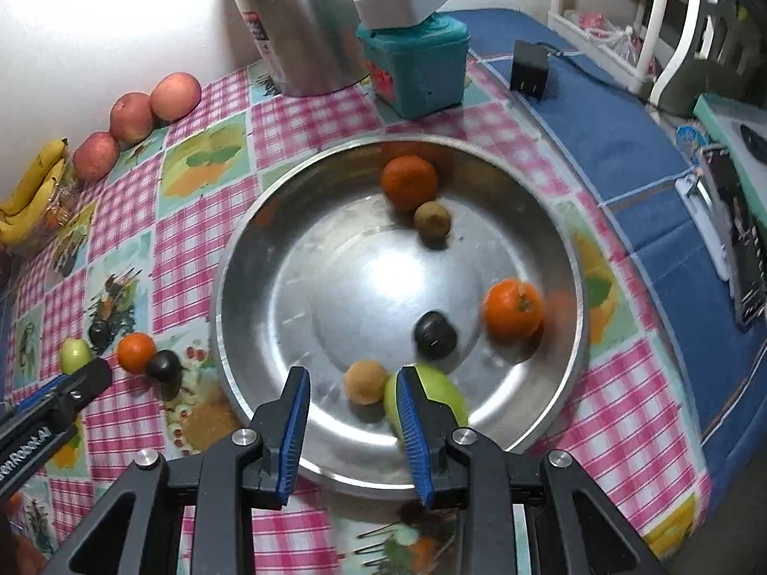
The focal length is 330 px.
Suppose a toy car drives from the black charger straight to the photo's right side. Does it have to cross the middle of the photo?
1. no
2. yes
=> 1
Cropping away the upper part of the picture bit by bit, which of the dark plum or the black charger is the last to remain?
1. the dark plum
2. the black charger
=> 1
In a top-to-bottom list of what's in the photo, would the black charger be placed ahead of the tan apricot?
1. yes
2. no
=> 1
Which way would you flick the black charger, left or right from the camera's view, to widen its gap to the tan apricot?
1. left
2. right
=> 2
Which side of the frame should the arm head for if it wants to avoid the steel basin at (245, 257): right or left?
1. left
2. right
=> 2
